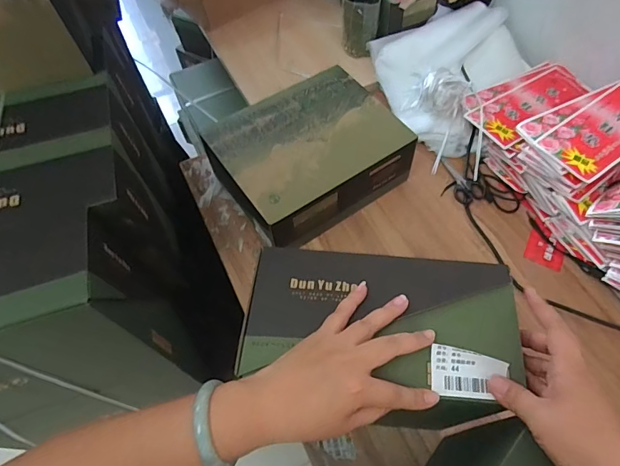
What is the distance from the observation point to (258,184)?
2.322 ft

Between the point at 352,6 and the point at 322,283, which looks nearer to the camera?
the point at 322,283

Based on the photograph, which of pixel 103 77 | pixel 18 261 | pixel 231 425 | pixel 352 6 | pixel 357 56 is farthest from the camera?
pixel 357 56

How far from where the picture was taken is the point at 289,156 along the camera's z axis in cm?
74.0

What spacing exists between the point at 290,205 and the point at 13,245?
36.9 centimetres

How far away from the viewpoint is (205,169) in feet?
2.98

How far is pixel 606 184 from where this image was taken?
722 mm

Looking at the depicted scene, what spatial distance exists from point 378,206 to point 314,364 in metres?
0.55

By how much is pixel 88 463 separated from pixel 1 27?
597 mm

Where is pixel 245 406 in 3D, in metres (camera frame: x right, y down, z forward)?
(-0.047, 0.129, 0.310)

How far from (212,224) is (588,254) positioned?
716mm

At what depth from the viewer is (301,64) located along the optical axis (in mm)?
1057

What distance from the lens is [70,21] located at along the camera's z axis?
24.18 inches

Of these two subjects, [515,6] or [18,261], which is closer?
[18,261]

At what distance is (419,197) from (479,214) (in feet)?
0.41

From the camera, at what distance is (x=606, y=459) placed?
10.04 inches

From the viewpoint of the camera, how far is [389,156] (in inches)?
29.23

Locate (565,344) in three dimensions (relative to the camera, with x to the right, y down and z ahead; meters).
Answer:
(0.205, 0.089, 0.316)

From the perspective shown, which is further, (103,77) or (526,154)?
(526,154)

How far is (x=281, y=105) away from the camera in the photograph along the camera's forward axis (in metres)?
0.80

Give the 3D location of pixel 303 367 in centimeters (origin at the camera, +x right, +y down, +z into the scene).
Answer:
(-0.4, 10.4, 32.2)

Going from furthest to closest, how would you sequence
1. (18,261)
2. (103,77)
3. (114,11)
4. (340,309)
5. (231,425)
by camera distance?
(114,11) → (103,77) → (18,261) → (340,309) → (231,425)

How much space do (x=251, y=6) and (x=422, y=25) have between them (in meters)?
0.49
